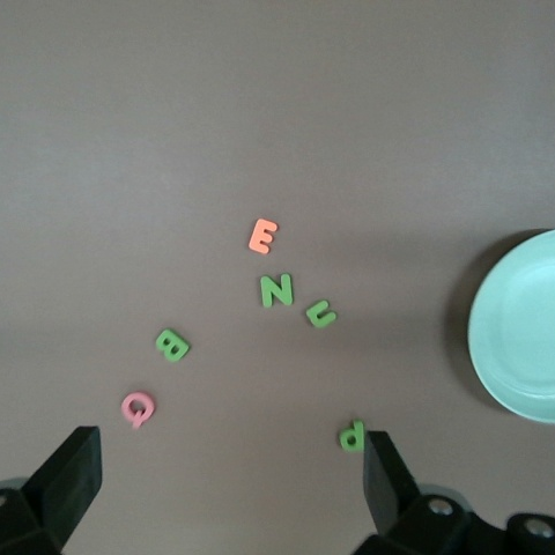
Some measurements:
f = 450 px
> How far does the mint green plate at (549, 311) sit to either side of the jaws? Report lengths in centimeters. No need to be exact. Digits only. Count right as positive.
+31
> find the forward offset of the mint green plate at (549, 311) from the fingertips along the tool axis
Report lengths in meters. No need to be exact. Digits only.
0.30
